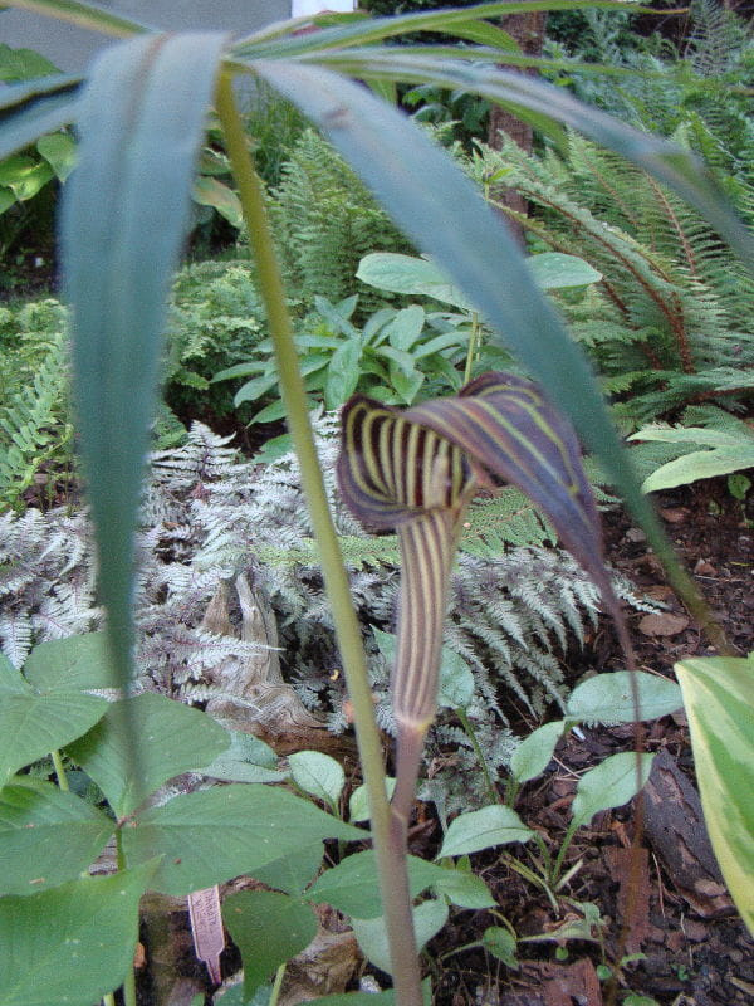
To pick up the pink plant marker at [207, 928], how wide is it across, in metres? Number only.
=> 0.017
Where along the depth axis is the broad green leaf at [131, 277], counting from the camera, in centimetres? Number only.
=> 31.7
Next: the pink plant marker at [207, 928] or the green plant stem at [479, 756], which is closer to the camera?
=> pink plant marker
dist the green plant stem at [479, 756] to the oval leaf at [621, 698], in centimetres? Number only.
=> 11.2
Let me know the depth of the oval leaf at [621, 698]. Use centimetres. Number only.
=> 72.3
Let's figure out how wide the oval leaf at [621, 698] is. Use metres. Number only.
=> 0.032
